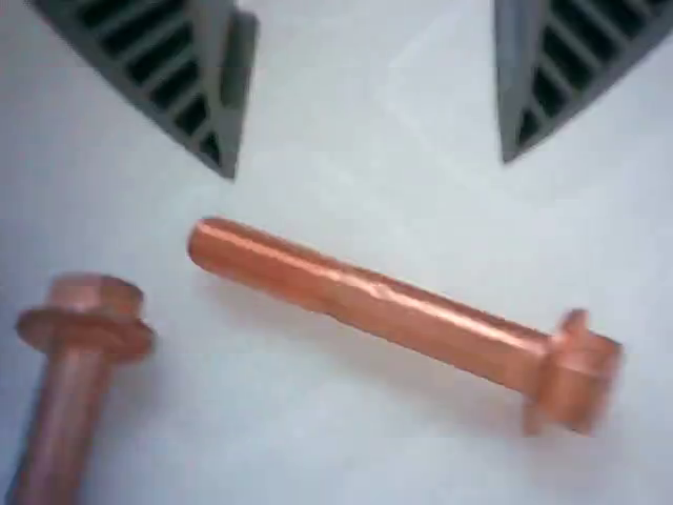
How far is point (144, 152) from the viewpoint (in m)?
0.177

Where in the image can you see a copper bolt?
(400, 310)

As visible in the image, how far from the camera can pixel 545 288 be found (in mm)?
190

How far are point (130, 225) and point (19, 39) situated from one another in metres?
0.074

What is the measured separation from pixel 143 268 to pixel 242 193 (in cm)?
5.9

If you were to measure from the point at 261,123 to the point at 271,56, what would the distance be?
0.074ft

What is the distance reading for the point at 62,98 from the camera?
170 millimetres

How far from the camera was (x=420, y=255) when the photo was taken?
7.40 inches

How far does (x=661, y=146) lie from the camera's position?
0.519 ft

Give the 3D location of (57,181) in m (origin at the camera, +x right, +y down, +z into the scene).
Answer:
(-0.104, -0.025, 0.187)

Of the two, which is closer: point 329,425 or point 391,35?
point 391,35

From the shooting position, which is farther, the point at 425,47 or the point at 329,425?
the point at 329,425

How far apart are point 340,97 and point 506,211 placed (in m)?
0.073

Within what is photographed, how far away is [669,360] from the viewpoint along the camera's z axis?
0.200 metres

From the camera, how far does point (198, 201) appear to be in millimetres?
186

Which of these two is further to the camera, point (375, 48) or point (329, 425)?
point (329, 425)

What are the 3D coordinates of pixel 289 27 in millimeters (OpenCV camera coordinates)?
(-11, -70, 153)

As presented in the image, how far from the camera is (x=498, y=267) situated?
0.613 feet
